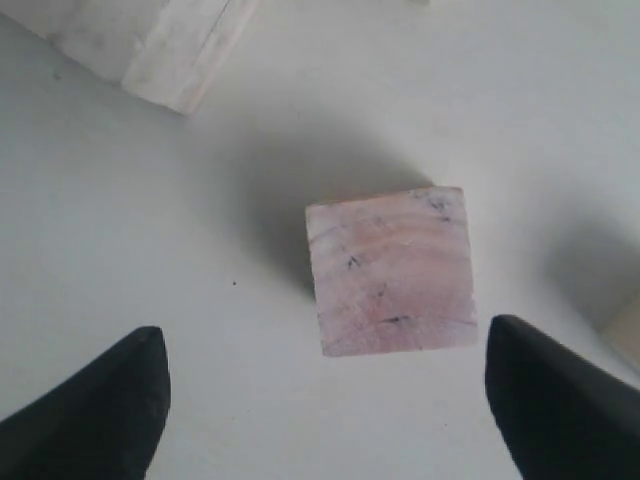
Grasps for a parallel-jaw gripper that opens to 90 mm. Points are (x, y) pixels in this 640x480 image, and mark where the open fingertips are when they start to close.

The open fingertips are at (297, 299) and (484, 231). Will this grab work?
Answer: Yes

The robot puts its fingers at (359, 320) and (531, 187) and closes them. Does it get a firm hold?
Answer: No

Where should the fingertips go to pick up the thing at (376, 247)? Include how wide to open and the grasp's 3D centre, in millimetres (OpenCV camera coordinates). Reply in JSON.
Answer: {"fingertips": [[293, 272], [485, 250]], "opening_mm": 81, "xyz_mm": [29, 18, 208]}

